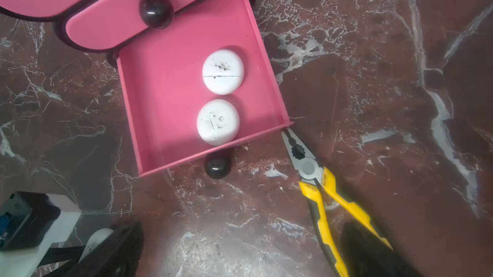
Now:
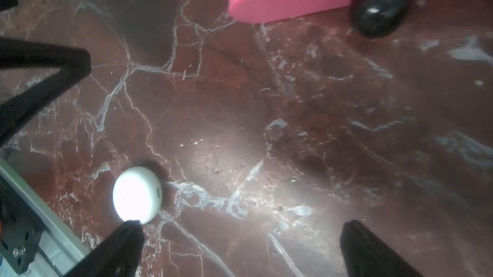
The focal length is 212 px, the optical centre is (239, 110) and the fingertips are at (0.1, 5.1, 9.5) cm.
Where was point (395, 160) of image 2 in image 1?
[255, 243]
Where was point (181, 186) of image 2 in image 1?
out of view
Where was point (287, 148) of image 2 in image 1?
[195, 252]
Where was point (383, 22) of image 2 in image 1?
[220, 172]
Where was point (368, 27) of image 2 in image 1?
[214, 176]
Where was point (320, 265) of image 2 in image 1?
out of view
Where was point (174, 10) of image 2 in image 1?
[110, 166]
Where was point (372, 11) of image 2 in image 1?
[213, 169]
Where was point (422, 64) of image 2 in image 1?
[254, 182]
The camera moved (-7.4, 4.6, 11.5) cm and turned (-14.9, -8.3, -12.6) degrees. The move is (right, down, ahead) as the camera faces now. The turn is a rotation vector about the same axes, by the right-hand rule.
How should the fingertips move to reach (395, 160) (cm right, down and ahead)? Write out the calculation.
In image 1: (255, 243)
Lens distortion: small
Without the rotation = (255, 243) rotated by (14.9, 8.3, 12.6) degrees = (262, 180)
Disparity in x = 262 − 395 = -133 px
Pixels from centre = 262 − 239 = 23 px
Depth = (focal length × move right − pixels from centre × move ahead) ÷ disparity = (212 × (-7.4) − 23 × 11.5) ÷ (-133) = (-1568.8 − 264.5) ÷ (-133) = -1833.3 ÷ (-133) = 13.8 cm
Right of the camera ≈ 10.2 cm
Down from the camera ≈ 3.1 cm
From the fingertips = (right, down, depth) − fingertips = (10.2, 3.1, 13.8) − (0.1, 5.1, 9.5) = (10.1, -2.0, 4.3) cm
Would the fingertips close on that exact spot? no
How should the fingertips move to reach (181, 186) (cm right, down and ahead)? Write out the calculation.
In image 1: out of view, so can't triangulate
Estimated depth ≈ 19.8 cm
Right of the camera ≈ -5.5 cm
Down from the camera ≈ 6.7 cm
From the fingertips = (right, down, depth) − fingertips = (-5.5, 6.7, 19.8) − (0.1, 5.1, 9.5) = (-5.6, 1.6, 10.3) cm
Would the fingertips close on that exact spot? no
